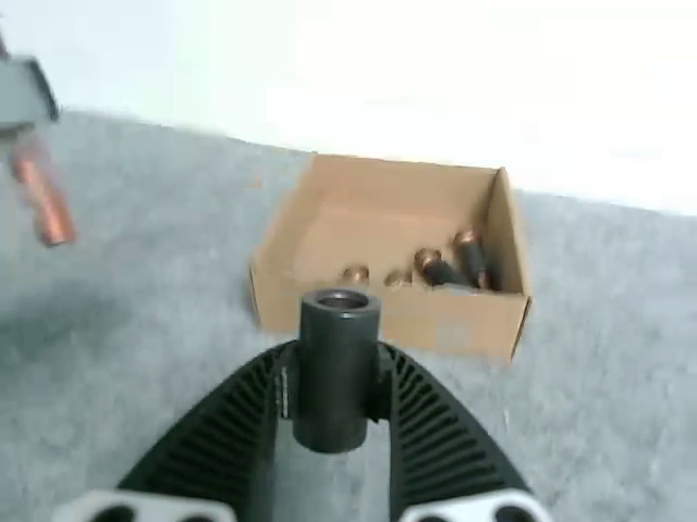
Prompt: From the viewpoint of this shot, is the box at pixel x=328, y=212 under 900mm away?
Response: Yes

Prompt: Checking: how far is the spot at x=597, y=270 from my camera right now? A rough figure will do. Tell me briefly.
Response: Roughly 355mm.

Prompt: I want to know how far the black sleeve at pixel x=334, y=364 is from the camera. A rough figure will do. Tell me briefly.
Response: The black sleeve at pixel x=334, y=364 sits about 109mm away.

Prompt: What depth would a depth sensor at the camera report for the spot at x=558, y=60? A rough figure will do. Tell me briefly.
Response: 390mm or so.

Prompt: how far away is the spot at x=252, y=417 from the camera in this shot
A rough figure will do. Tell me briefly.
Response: 94mm, roughly.

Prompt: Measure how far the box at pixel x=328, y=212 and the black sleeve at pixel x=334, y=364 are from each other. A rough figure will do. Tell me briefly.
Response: Roughly 305mm.

